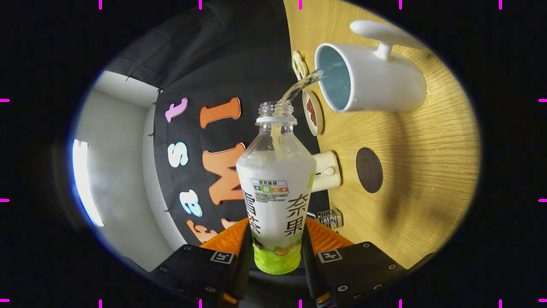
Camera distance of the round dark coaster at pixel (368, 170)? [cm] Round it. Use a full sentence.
Seen from the camera, the round dark coaster at pixel (368, 170) lies at a depth of 23 cm.

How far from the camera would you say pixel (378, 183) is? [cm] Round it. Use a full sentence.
Relative to the camera, pixel (378, 183) sits at a depth of 20 cm.

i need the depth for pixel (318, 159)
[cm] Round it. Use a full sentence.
From where the picture was taken, pixel (318, 159) is about 39 cm away.

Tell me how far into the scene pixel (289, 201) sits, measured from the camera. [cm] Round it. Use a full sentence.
The estimated depth of pixel (289, 201) from the camera is 9 cm.

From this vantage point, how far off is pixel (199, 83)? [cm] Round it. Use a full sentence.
The image puts pixel (199, 83) at a depth of 79 cm.

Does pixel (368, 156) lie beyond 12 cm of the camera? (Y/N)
Y

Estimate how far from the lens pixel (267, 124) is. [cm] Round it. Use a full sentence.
Looking through the camera, pixel (267, 124) is about 9 cm away.

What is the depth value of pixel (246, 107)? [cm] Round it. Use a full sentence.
Pixel (246, 107) has a depth from the camera of 72 cm.

